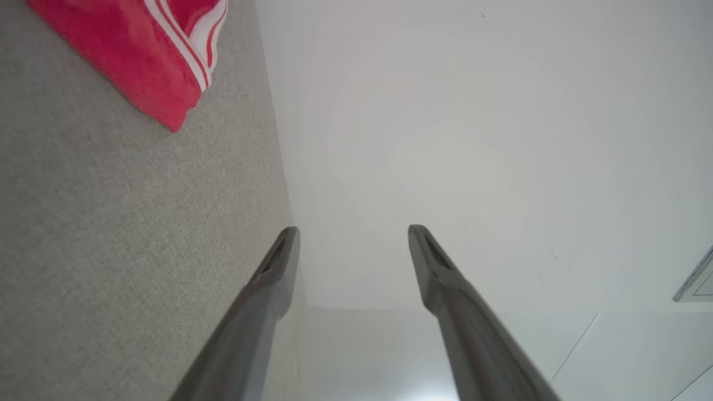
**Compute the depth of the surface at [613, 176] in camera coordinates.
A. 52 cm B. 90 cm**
A

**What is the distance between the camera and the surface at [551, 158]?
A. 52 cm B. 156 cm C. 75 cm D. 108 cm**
A

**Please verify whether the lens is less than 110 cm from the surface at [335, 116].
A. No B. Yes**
B

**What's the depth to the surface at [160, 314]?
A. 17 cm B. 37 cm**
A

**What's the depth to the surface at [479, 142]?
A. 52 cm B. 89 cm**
A

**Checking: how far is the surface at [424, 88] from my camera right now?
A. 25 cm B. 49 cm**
B

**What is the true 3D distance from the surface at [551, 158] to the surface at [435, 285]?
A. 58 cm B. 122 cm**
A

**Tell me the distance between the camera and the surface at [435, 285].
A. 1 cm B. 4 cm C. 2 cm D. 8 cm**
D

